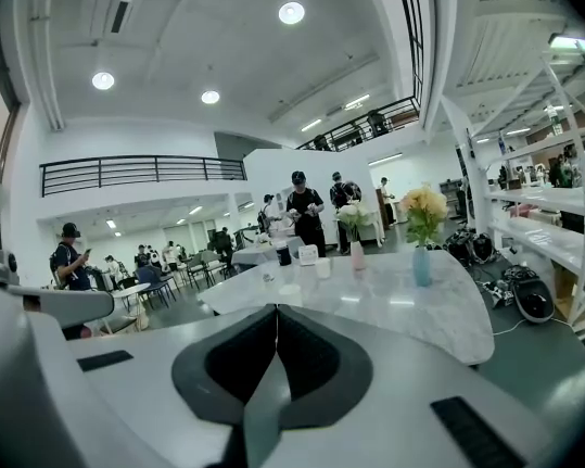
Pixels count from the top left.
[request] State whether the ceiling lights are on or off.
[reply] Switched on
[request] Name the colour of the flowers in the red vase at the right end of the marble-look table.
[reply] The vase at that end is blue, not red, and its flowers are yellow-orange.
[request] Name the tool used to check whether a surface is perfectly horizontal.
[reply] A spirit level
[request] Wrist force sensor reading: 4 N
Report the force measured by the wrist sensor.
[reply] The wrist sensor reads 4 N.
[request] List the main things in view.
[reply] There are gripper jaws, a marble-look table with flowers in vases, chairs, several people, white shelves, black railings and ceiling lights.
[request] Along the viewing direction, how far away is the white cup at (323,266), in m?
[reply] The depth is 0.72 meters.
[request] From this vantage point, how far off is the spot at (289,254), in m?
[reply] Estimated at 1.09 meters.
